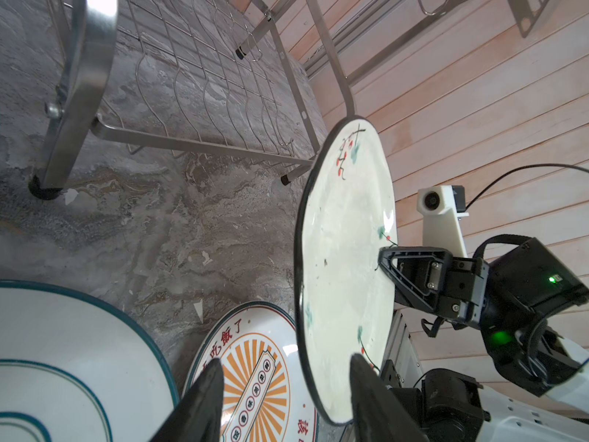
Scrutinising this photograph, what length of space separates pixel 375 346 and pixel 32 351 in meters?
0.244

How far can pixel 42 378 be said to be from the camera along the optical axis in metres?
0.132

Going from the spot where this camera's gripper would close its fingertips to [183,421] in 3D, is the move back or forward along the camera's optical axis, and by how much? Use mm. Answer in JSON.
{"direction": "back", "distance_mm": 34}

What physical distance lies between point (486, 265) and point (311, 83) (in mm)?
675

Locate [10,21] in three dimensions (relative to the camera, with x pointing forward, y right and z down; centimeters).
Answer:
(17.9, -21.0, -13.8)

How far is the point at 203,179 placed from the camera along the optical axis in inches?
11.07

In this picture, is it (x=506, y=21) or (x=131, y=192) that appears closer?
(x=131, y=192)

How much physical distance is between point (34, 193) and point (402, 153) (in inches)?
27.75

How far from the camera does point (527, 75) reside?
1.805 ft

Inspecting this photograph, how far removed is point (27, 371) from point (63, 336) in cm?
2.0

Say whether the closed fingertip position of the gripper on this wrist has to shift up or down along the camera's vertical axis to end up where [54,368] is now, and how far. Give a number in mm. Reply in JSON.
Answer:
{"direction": "down", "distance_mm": 28}

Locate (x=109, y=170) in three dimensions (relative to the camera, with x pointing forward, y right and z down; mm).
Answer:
(202, -154, -39)

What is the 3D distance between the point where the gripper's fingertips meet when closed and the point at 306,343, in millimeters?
21

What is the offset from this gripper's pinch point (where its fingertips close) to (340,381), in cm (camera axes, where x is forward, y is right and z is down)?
(5.8, 3.1, 4.0)

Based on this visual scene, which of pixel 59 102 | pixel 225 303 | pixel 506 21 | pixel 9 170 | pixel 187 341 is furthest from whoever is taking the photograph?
pixel 506 21

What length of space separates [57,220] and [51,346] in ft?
0.249

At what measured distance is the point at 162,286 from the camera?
0.207 m

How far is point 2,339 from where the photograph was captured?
12.6 centimetres

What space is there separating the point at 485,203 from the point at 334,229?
0.625 metres

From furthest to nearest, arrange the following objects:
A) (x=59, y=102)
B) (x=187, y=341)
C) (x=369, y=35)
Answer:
1. (x=369, y=35)
2. (x=187, y=341)
3. (x=59, y=102)

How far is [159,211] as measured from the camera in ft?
0.741

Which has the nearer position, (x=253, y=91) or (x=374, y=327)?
(x=374, y=327)

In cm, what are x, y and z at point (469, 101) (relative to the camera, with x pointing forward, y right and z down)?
(59.8, 40.9, -26.3)

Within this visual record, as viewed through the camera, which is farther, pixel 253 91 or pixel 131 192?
pixel 253 91

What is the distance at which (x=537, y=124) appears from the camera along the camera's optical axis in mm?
550

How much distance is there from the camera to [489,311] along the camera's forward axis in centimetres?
28.5

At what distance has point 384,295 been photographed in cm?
25.6
